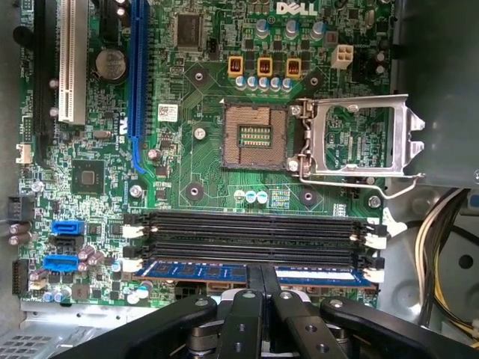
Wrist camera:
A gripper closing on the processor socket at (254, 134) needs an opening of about 0.040m.
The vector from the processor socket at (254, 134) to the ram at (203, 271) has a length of 0.092m.
